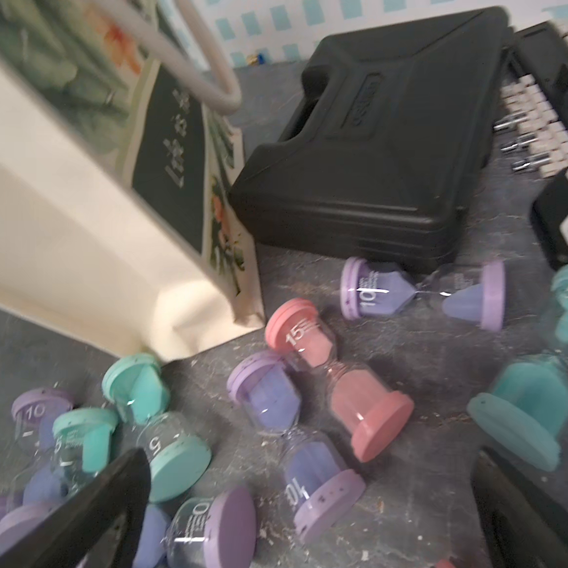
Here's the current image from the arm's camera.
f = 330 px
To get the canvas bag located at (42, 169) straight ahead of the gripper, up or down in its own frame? Up
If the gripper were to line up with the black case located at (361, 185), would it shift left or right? Right
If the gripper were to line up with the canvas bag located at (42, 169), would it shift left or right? Left
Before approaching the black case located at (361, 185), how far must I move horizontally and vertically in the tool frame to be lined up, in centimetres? Right: 3.3 cm; up: 4.2 cm
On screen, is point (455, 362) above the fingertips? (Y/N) Y
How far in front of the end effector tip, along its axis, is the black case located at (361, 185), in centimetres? Approximately 17.9 cm
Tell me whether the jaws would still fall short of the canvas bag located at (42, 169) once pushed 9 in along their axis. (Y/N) N
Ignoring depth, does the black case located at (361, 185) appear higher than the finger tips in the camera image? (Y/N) Y
